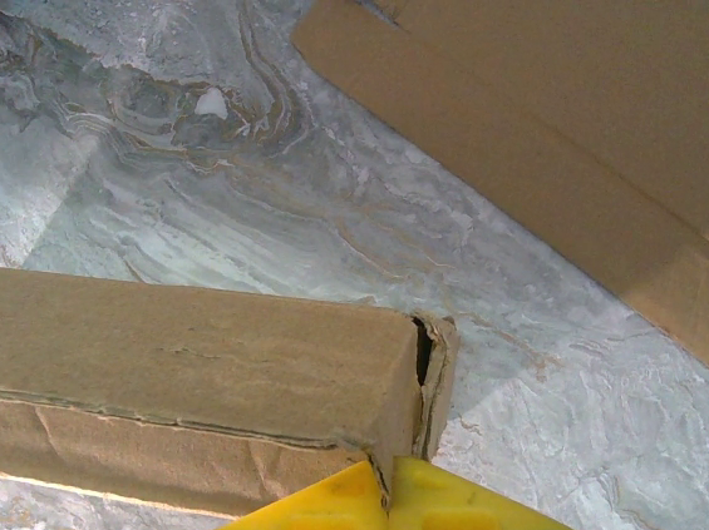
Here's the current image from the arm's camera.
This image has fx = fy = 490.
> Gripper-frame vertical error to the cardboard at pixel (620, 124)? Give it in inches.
1.9 inches up.
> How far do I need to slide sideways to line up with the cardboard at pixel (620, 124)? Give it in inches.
4.8 inches right.
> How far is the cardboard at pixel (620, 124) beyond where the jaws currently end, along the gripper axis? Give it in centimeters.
~19.4 centimeters.
